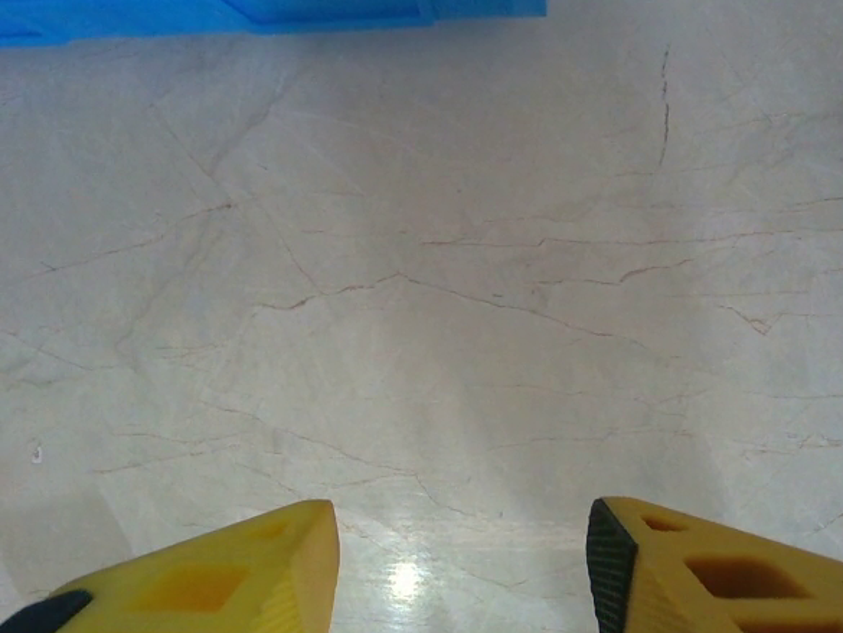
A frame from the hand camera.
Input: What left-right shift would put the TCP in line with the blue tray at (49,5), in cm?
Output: Left 14.5 cm.
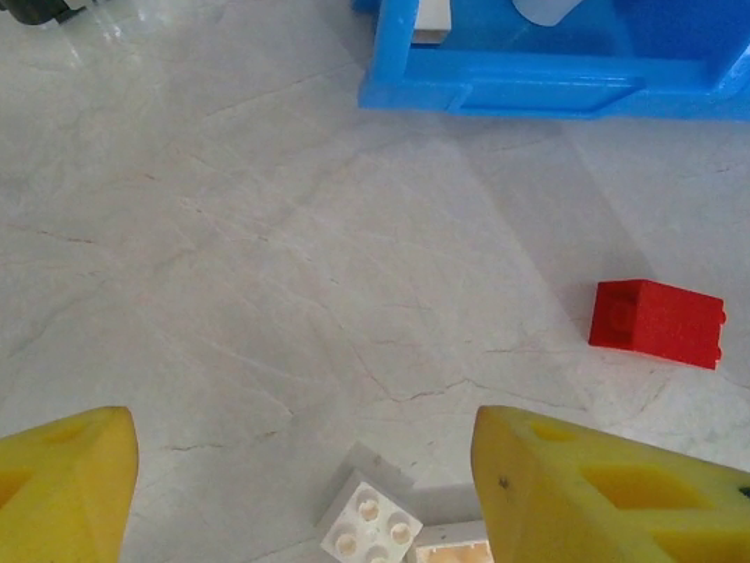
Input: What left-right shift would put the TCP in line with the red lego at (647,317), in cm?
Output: Right 14.9 cm.
